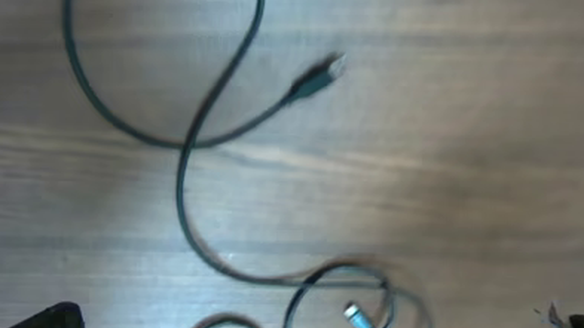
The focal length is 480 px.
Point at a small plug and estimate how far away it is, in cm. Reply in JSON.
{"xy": [321, 74], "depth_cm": 33.1}
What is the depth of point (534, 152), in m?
0.401
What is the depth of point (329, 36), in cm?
32.4
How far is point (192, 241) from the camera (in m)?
0.339
